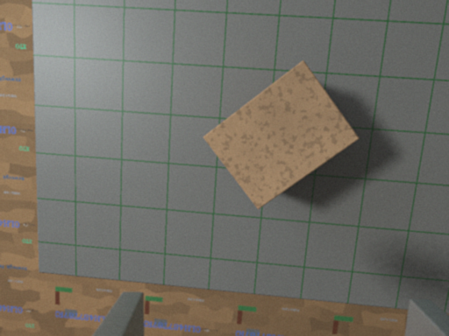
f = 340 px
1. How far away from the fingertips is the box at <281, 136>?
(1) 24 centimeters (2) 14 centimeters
(2)
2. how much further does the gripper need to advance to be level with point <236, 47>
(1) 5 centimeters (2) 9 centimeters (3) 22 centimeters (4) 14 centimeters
(3)
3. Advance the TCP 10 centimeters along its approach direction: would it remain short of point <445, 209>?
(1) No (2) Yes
(2)
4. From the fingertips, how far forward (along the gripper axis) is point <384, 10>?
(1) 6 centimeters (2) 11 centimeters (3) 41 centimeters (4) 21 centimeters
(4)
